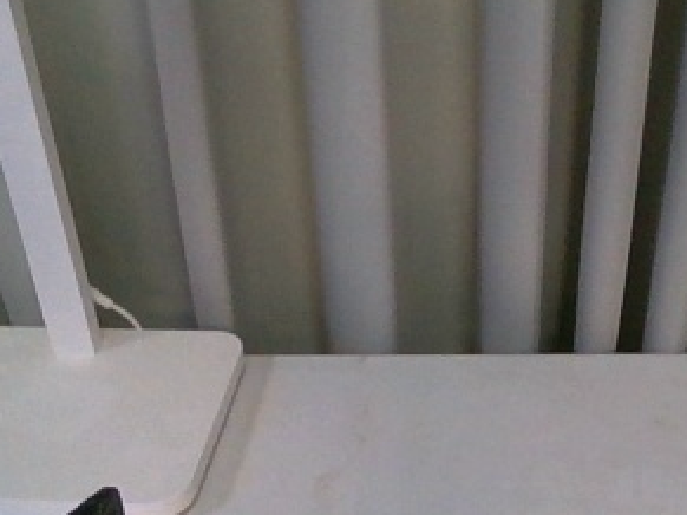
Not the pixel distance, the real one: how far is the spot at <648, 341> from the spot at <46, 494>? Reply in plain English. Straight line: 14.9 in.
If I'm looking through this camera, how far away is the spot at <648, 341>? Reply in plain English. Looks like 23.9 in.
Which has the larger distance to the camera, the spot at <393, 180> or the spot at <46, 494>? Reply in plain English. Probably the spot at <393, 180>.
